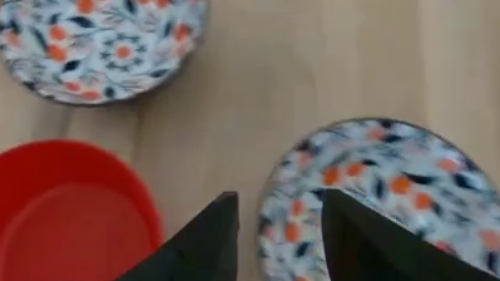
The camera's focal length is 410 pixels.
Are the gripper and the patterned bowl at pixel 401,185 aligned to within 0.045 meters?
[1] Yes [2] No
2
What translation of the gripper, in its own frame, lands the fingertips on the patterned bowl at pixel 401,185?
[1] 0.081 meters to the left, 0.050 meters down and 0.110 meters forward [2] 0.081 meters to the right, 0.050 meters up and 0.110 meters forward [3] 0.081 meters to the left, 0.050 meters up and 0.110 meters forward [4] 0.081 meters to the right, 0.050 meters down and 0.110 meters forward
4
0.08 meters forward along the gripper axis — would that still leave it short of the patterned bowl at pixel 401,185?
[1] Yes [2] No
1
